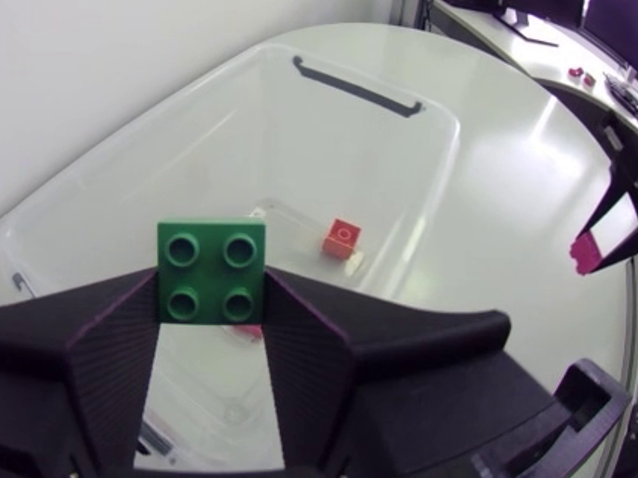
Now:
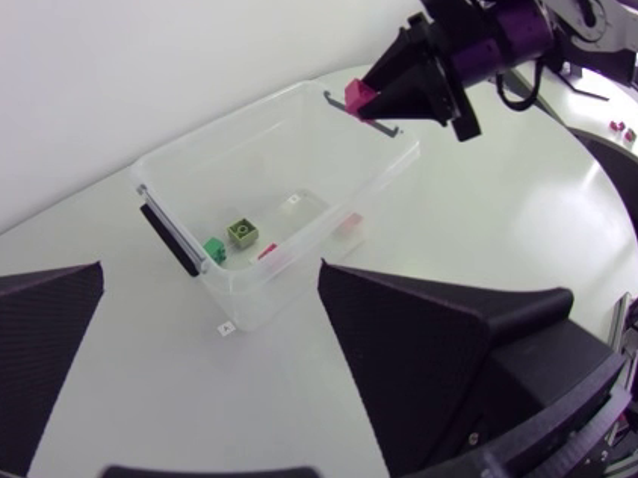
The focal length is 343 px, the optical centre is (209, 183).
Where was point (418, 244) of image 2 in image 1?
[430, 250]
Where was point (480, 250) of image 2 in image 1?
[497, 241]
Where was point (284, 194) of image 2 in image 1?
[243, 210]
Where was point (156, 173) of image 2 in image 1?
[39, 236]
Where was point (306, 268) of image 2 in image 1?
hidden
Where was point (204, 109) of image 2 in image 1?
[116, 103]
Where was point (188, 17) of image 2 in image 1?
out of view
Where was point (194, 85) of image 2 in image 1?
[97, 73]
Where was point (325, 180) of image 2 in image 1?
[299, 184]
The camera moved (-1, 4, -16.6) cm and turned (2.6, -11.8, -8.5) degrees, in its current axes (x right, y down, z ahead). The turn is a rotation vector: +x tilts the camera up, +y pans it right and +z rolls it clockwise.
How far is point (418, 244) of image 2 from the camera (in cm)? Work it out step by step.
Same point in image 1: (430, 250)
Lens distortion: too large to triangulate
Depth ≈ 42.9 cm
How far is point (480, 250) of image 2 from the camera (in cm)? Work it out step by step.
Same point in image 1: (497, 241)
Lens distortion: too large to triangulate
Depth ≈ 39.5 cm
